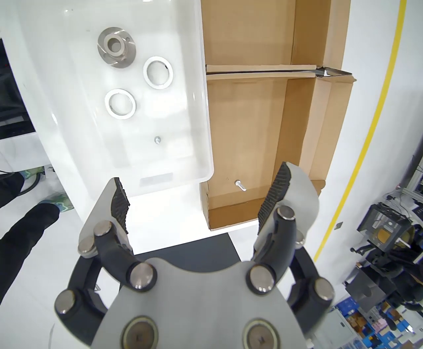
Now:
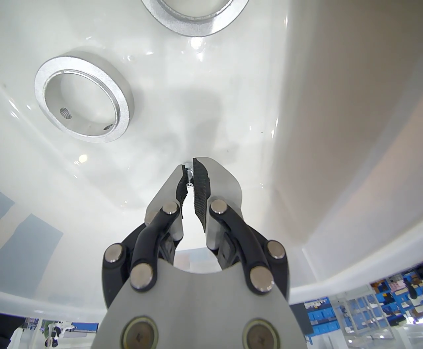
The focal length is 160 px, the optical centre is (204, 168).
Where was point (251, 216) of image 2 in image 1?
[185, 165]
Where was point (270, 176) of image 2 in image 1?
[194, 147]
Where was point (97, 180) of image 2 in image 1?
[108, 143]
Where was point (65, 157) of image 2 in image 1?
[97, 128]
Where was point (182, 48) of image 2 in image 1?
[154, 91]
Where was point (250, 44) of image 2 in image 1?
[175, 91]
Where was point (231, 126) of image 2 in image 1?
[172, 120]
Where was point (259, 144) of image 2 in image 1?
[185, 130]
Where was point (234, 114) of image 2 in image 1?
[173, 115]
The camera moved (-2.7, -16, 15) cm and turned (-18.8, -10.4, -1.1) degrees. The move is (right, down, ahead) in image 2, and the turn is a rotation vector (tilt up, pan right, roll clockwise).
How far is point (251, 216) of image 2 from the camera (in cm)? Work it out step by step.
Same point in image 1: (185, 165)
Lens distortion: small
Corrected for the turn = (185, 165) rotated by (18.8, 10.4, 1.1) degrees = (215, 110)
Shift in y = 110 - 216 = -106 px
Pixels from centre = 110 - 168 = -58 px
Depth = (focal length × move down - pixels from centre × move ahead) / shift = (160 × (-16) - (-58) × 15) / (-106) = (-2560 - (-870)) / (-106) = -1690 / (-106) = 15.9 cm
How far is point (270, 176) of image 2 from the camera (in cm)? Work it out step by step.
Same point in image 1: (194, 147)
Lens distortion: small
Corrected for the turn = (194, 147) rotated by (18.8, 10.4, 1.1) degrees = (225, 89)
Shift in y = 89 - 176 = -87 px
Pixels from centre = 89 - 168 = -79 px
Depth = (focal length × move down - pixels from centre × move ahead) / shift = (160 × (-16) - (-79) × 15) / (-87) = (-2560 - (-1185)) / (-87) = -1375 / (-87) = 15.8 cm
